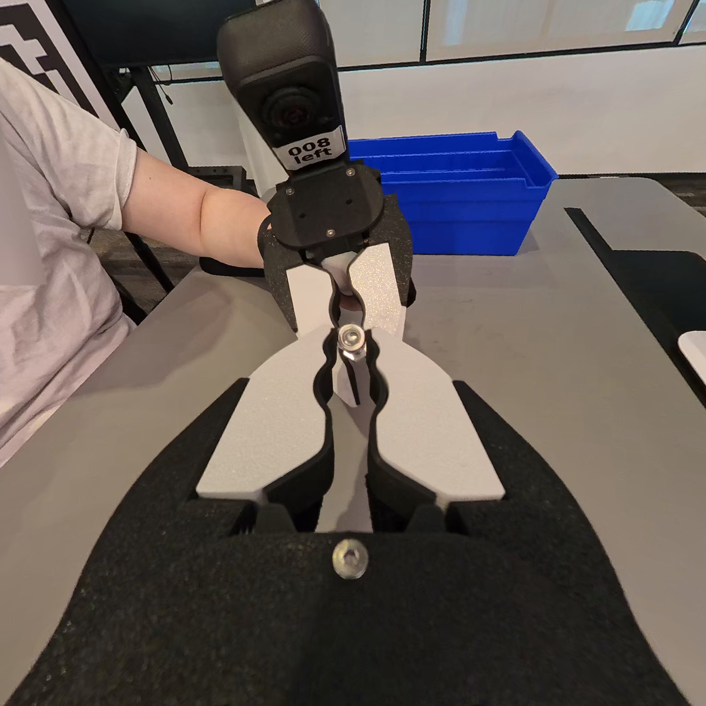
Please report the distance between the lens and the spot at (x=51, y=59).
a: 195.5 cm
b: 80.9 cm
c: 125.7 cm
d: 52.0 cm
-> d
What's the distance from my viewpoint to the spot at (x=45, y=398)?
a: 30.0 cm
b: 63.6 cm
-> a
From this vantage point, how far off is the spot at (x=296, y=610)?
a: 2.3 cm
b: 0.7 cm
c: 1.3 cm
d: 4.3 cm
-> d
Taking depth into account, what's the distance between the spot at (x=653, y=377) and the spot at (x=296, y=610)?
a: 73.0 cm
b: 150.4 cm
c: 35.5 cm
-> c
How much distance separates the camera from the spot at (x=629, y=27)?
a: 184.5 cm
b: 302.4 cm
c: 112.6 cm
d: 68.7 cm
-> a
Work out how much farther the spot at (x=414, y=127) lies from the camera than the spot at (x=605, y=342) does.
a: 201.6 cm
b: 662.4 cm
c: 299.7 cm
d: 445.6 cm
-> a
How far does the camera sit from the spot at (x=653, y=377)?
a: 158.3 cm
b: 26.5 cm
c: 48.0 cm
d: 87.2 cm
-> b
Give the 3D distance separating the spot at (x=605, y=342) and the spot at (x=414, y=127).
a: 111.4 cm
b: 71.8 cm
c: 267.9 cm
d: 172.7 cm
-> c
